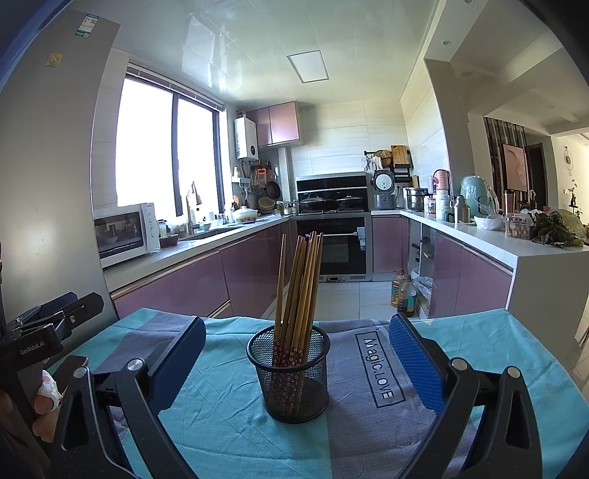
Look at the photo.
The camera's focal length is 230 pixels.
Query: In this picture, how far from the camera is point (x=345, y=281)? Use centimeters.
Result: 251.6 centimeters
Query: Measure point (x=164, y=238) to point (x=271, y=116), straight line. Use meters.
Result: 2.230 meters
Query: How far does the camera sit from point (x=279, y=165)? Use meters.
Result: 2.862 meters
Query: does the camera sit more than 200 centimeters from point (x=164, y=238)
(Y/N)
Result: N
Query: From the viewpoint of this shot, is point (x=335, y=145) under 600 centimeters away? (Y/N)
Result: Y
